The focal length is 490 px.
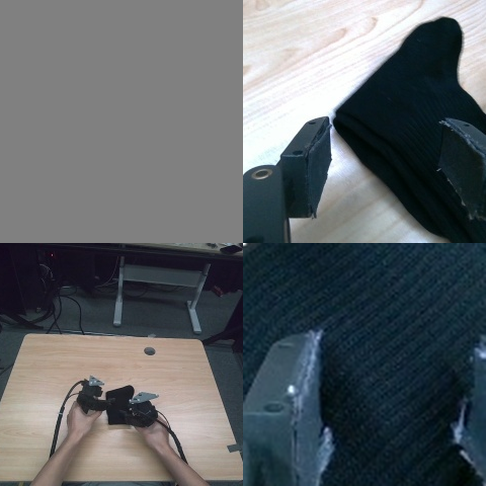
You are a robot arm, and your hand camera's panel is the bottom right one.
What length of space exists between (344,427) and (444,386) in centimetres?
2.3

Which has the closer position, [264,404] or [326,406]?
[264,404]

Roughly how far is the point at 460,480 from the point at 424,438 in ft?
0.036

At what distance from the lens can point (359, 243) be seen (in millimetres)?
119

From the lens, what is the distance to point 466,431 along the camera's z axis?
0.322ft

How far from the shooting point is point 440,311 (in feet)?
0.365

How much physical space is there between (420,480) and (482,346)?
0.029 m

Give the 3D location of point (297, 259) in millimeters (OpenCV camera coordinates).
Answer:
(-16, -25, 117)

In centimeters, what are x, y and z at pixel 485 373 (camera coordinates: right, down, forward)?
(2.3, 0.2, 9.1)

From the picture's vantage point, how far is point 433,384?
0.104 metres

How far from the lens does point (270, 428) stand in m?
0.071

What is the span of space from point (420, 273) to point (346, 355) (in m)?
0.028

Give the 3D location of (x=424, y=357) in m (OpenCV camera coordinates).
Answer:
(0.013, -0.001, 0.106)

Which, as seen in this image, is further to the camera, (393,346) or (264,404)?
(393,346)

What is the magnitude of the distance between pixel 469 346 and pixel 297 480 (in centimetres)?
5.3

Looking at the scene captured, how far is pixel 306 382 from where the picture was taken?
0.274 feet

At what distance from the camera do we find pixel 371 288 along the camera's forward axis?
0.114 meters

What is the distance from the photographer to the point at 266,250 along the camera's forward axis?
11.7cm

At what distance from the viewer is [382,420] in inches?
3.92
